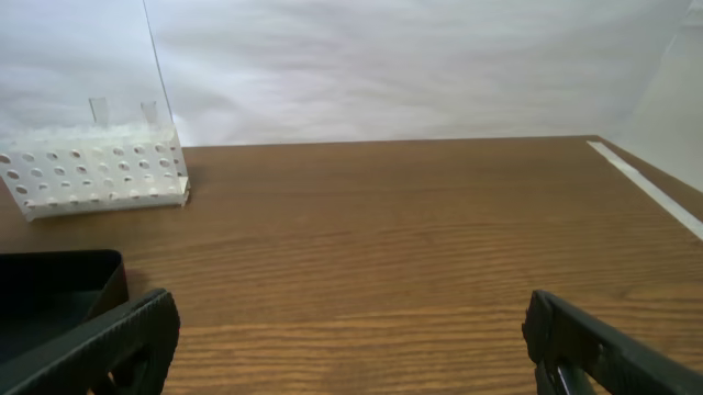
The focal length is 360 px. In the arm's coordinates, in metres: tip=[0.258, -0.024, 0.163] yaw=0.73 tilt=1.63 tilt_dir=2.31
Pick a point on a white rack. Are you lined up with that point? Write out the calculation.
White rack: pixel (100, 168)
Where the gripper would land if lowered vertically: below the picture
Error right in the picture ≈ -0.312 m
Error up in the picture ≈ 0.284 m
Picture right, in the arm's axes = (cos(yaw), sin(yaw)) = (cos(0.73), sin(0.73)) = (0.745, 0.667)
Picture up, in the arm's axes = (-sin(yaw), cos(yaw)) = (-0.667, 0.745)
Move = error right × picture right + error up × picture up = -0.312 × (0.745, 0.667) + 0.284 × (-0.667, 0.745) = (-0.422, 0.003) m
Goal = tip + move = (0.258, -0.024) + (-0.422, 0.003) = (-0.164, -0.021) m
Length of the move = √((-0.422)² + 0.003²) = 0.422 m
Lined up (within 0.02 m)? 0.422 ≥ 0.02, so no
